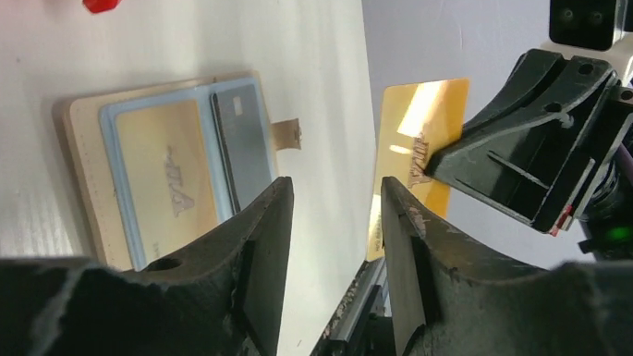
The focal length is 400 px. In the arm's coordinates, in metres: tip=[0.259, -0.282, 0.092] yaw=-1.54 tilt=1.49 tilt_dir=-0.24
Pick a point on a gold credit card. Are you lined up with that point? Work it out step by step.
Gold credit card: at (423, 106)
Going straight down, the gripper lands at: (156, 201)
Offset right in the picture ≈ 0.020 m
Offset up in the picture ≈ 0.037 m
Picture right, in the arm's axes = (cos(yaw), sin(yaw)) = (cos(-1.54), sin(-1.54)) = (0.031, -1.000)
Picture up, in the arm's axes = (-sin(yaw), cos(yaw)) = (1.000, 0.031)
Move = offset right × picture right + offset up × picture up = 0.020 × (0.031, -1.000) + 0.037 × (1.000, 0.031) = (0.038, -0.019) m
Target = tip + move = (0.259, -0.282) + (0.038, -0.019) = (0.297, -0.301) m
Distance to move = √(0.038² + (-0.019)²) = 0.042 m
Lined up (within 0.02 m)? 0.042 ≥ 0.02, so no
